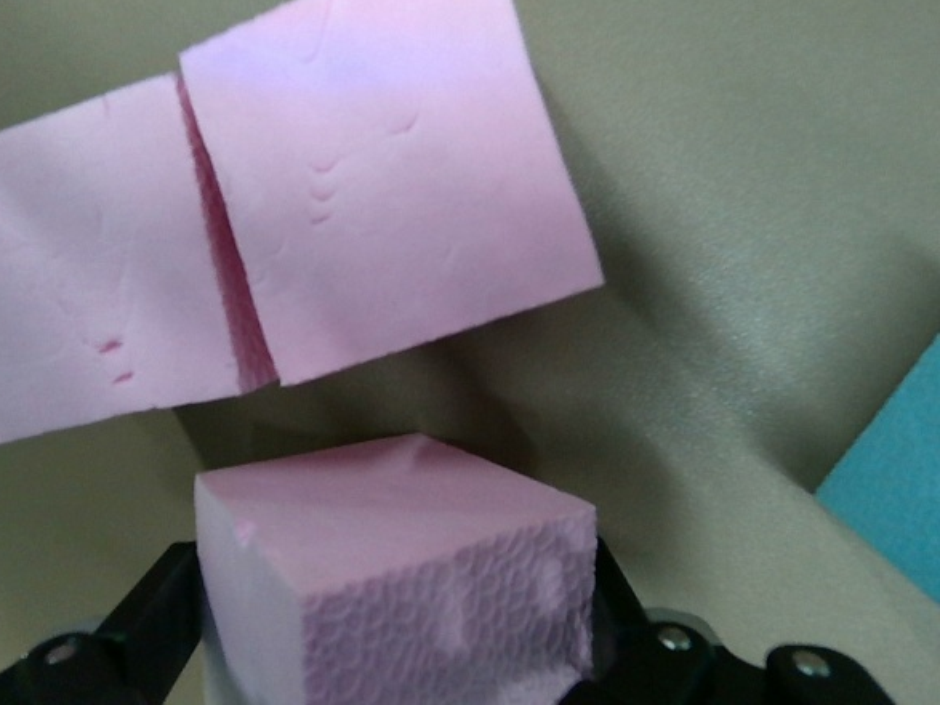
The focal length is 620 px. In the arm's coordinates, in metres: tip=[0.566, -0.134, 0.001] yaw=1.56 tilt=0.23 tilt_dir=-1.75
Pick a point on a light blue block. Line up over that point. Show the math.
Light blue block: at (881, 489)
Going straight down, the gripper lands at: (395, 541)
Offset right in the image ≈ 0.106 m
Offset up in the image ≈ 0.028 m
Image right, in the arm's axes = (cos(yaw), sin(yaw)) = (cos(1.56), sin(1.56)) = (0.011, 1.000)
Image up, in the arm's axes = (-sin(yaw), cos(yaw)) = (-1.000, 0.011)
Move = offset right × image right + offset up × image up = 0.106 × (0.011, 1.000) + 0.028 × (-1.000, 0.011) = (-0.027, 0.106) m
Target = tip + move = (0.566, -0.134) + (-0.027, 0.106) = (0.539, -0.028) m
Length of the move = √((-0.027)² + 0.106²) = 0.109 m
Lined up before the move (within 0.02 m)? 0.109 ≥ 0.02, so no
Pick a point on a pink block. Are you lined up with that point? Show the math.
Pink block: at (404, 209)
Going straight down, the gripper lands at: (395, 541)
Offset right in the image ≈ 0.019 m
Offset up in the image ≈ 0.082 m
Image right, in the arm's axes = (cos(yaw), sin(yaw)) = (cos(1.56), sin(1.56)) = (0.011, 1.000)
Image up, in the arm's axes = (-sin(yaw), cos(yaw)) = (-1.000, 0.011)
Move = offset right × image right + offset up × image up = 0.019 × (0.011, 1.000) + 0.082 × (-1.000, 0.011) = (-0.082, 0.020) m
Target = tip + move = (0.566, -0.134) + (-0.082, 0.020) = (0.484, -0.114) m
Length of the move = √((-0.082)² + 0.020²) = 0.084 m
Lined up (within 0.02 m)? 0.084 ≥ 0.02, so no
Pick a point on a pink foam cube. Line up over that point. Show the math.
Pink foam cube: at (66, 225)
Going straight down, the gripper lands at: (395, 541)
Offset right in the image ≈ -0.048 m
Offset up in the image ≈ 0.082 m
Image right, in the arm's axes = (cos(yaw), sin(yaw)) = (cos(1.56), sin(1.56)) = (0.011, 1.000)
Image up, in the arm's axes = (-sin(yaw), cos(yaw)) = (-1.000, 0.011)
Move = offset right × image right + offset up × image up = -0.048 × (0.011, 1.000) + 0.082 × (-1.000, 0.011) = (-0.083, -0.047) m
Target = tip + move = (0.566, -0.134) + (-0.083, -0.047) = (0.483, -0.181) m
Length of the move = √((-0.083)² + (-0.047)²) = 0.095 m
Lined up before the move (within 0.02 m)? 0.095 ≥ 0.02, so no
